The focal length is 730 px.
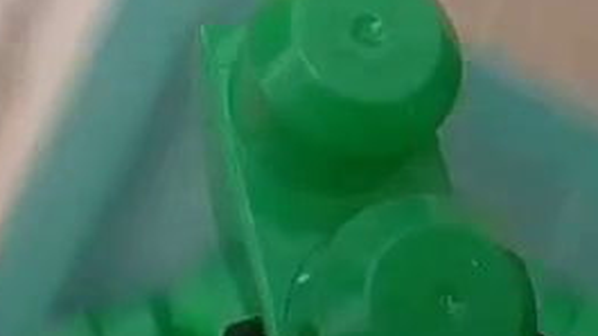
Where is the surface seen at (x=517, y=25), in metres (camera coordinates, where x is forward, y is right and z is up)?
(0.244, 0.071, 0.046)

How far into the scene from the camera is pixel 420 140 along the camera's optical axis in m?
0.083

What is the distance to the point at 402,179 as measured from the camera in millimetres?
89

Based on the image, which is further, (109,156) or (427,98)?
(109,156)

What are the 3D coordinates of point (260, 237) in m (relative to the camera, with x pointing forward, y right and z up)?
(0.085, -0.005, -0.008)

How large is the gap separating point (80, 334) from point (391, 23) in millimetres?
154

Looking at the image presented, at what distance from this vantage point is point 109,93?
0.763ft

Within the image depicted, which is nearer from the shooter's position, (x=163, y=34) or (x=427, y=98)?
(x=427, y=98)

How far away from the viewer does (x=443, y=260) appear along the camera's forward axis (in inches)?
2.82

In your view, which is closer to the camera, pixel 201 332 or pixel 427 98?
pixel 427 98

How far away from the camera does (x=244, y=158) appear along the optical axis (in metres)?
0.090

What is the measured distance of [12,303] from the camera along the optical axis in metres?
0.196

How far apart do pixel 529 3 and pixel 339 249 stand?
0.194 meters

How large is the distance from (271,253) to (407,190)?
0.73 inches

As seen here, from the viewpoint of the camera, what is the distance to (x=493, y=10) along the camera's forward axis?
243mm

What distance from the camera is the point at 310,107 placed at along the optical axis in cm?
8.0

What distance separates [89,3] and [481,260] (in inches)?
7.67
